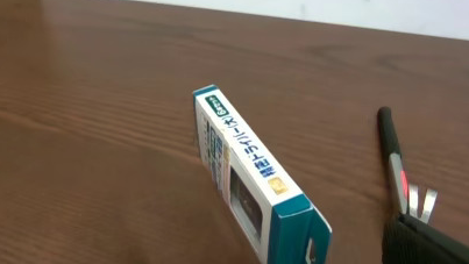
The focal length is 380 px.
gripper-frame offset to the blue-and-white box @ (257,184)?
right by 3.7 centimetres, then down by 6.9 centimetres, then forward by 10.8 centimetres

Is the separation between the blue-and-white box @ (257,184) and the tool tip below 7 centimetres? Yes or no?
no

